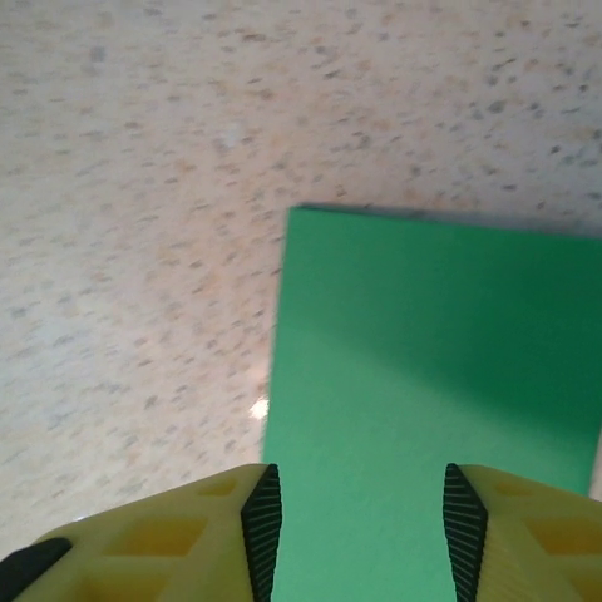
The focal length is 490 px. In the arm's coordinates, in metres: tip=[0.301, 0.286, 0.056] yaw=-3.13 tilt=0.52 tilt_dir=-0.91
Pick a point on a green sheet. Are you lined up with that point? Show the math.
Green sheet: at (438, 344)
Where the gripper would land: (420, 417)
Offset right in the picture ≈ 0.005 m
Offset up in the picture ≈ 0.022 m
Picture right, in the arm's axes = (cos(yaw), sin(yaw)) = (cos(-3.13), sin(-3.13)) = (-1.000, -0.012)
Picture up, in the arm's axes = (-sin(yaw), cos(yaw)) = (0.012, -1.000)
Move = offset right × picture right + offset up × picture up = 0.005 × (-1.000, -0.012) + 0.022 × (0.012, -1.000) = (-0.005, -0.022) m
Goal = tip + move = (0.301, 0.286) + (-0.005, -0.022) = (0.296, 0.264) m
Length of the move = √((-0.005)² + (-0.022)²) = 0.023 m
Lined up (within 0.02 m)? 0.023 ≥ 0.02, so no
